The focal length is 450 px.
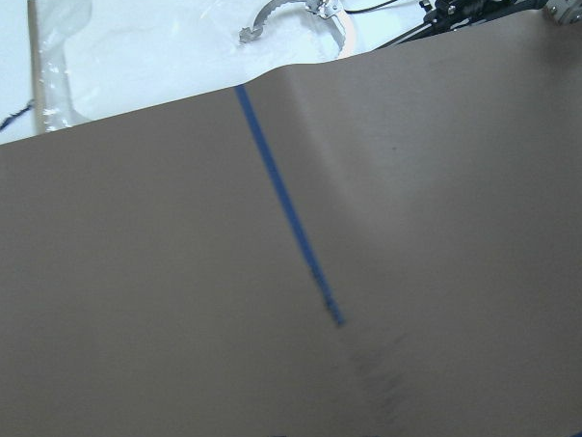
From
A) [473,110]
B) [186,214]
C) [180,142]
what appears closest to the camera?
[186,214]

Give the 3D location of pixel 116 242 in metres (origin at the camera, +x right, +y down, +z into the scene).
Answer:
(-0.151, 0.021, 0.387)

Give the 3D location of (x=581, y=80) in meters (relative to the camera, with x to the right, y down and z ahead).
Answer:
(0.313, -0.148, 0.480)

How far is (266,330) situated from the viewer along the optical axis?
36.6cm

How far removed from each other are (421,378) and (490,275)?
111 mm

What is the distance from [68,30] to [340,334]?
52.6 centimetres

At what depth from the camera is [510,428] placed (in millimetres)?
347

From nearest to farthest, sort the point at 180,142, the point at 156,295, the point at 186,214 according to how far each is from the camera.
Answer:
the point at 156,295 → the point at 186,214 → the point at 180,142

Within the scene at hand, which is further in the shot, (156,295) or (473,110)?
(473,110)

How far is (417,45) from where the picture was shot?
1.590 feet

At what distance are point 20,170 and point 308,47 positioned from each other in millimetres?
382

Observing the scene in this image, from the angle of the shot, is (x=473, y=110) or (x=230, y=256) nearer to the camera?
(x=230, y=256)

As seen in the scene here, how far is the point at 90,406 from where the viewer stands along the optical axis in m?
0.338

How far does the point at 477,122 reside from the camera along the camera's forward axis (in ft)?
1.487

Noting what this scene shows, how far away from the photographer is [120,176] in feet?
1.346

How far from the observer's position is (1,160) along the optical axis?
1.344ft

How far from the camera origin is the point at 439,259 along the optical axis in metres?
0.396

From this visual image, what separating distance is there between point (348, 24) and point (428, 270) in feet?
1.267

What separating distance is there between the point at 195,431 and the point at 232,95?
11.97 inches

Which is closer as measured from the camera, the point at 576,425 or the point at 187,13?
the point at 576,425

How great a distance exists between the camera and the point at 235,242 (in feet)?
1.289

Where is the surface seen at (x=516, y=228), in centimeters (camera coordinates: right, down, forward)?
(20.7, 0.9, 41.0)

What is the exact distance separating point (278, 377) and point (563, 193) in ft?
1.038
